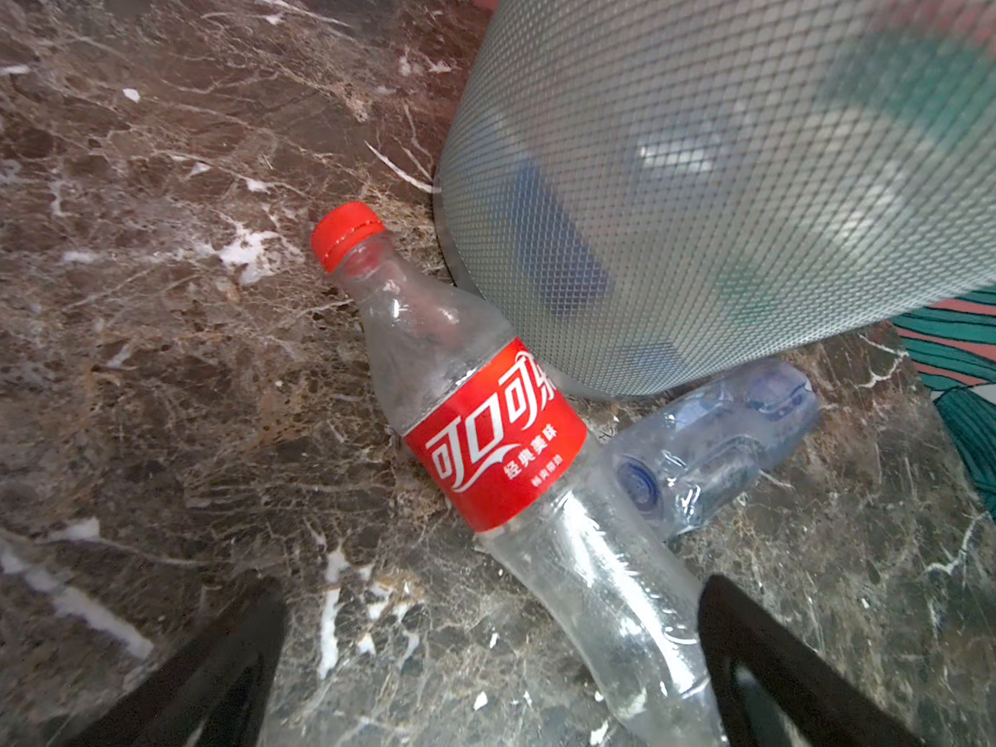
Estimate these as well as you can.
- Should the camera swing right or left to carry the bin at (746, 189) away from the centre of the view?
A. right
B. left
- B
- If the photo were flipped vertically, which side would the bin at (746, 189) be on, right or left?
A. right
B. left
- A
